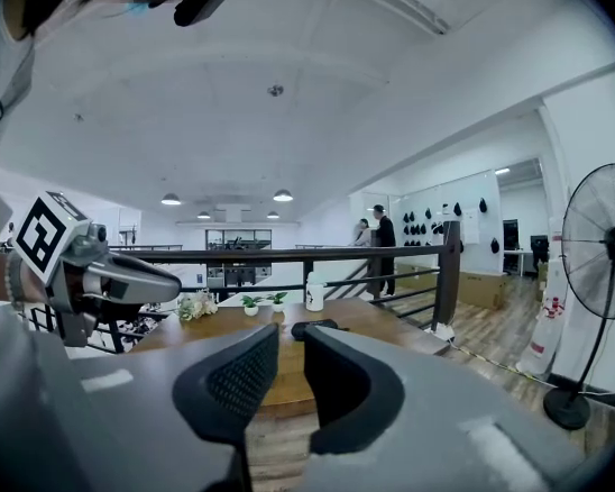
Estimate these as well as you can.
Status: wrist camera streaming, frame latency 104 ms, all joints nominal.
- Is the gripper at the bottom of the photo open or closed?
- It is open.
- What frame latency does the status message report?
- 104 ms
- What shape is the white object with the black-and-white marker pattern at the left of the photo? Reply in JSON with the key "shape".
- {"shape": "cube"}
- Estimate the camera's range to the surface at (360,212). Use metres.
- 3.88 meters.
- Tell me the distance from the camera to the white bottle at (315,293). Use metres.
- 0.78 meters.
- Is the distance from the camera to the surface at (358,307) greater than the distance to the table at (386,316)?
- Yes.
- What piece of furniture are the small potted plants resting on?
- The small potted plants are on the wooden table.
